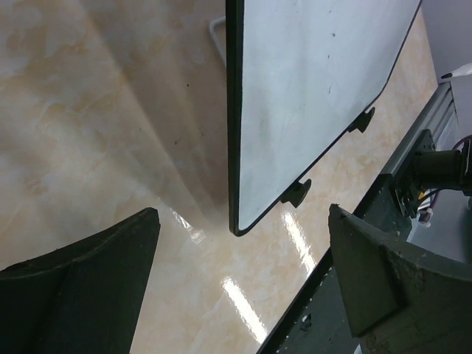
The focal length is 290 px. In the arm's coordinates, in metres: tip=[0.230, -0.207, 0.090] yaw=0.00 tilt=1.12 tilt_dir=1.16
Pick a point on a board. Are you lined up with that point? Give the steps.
Board: pixel (295, 96)
Going straight down, the gripper lands at: (174, 212)
Error right in the image: about 0.035 m
Error up in the image: about 0.070 m
Image right, in the arm's axes = (cos(yaw), sin(yaw)) = (cos(0.00), sin(0.00)) = (1.000, 0.000)
Image up, in the arm's axes = (-sin(yaw), cos(yaw)) = (0.000, 1.000)
Move = error right * image right + error up * image up = 0.035 * (1.000, 0.000) + 0.070 * (0.000, 1.000) = (0.035, 0.070) m
Target = tip + move = (0.230, -0.207) + (0.035, 0.070) = (0.265, -0.137) m
Distance to move = sqrt(0.035^2 + 0.070^2) = 0.078 m
Lined up (within 0.02 m)? 0.078 >= 0.02, so no
